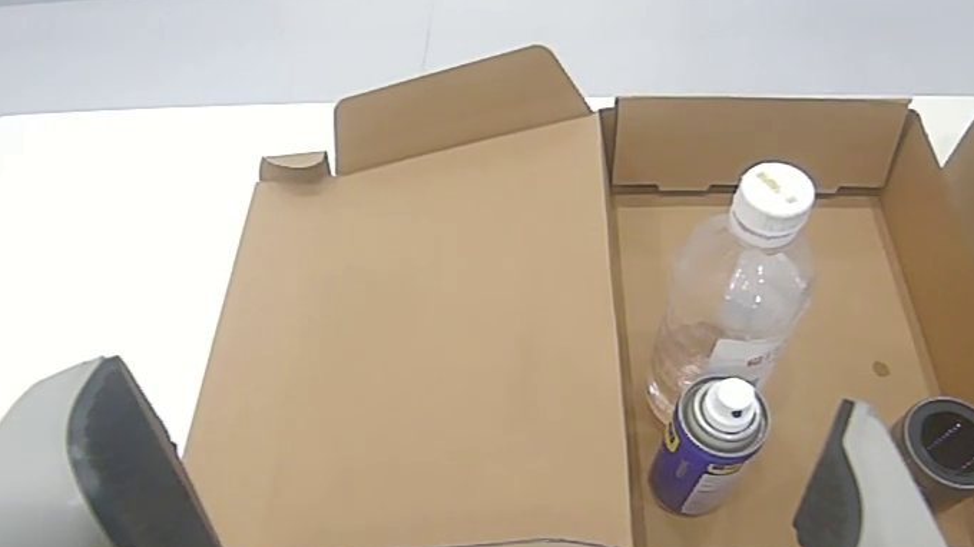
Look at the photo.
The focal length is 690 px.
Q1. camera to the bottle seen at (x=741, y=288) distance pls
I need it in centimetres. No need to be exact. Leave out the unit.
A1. 30

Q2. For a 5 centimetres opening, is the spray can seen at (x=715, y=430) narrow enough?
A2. Yes

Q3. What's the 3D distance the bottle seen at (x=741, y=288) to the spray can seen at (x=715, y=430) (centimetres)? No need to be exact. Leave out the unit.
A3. 6

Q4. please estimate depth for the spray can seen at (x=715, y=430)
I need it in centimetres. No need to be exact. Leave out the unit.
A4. 31

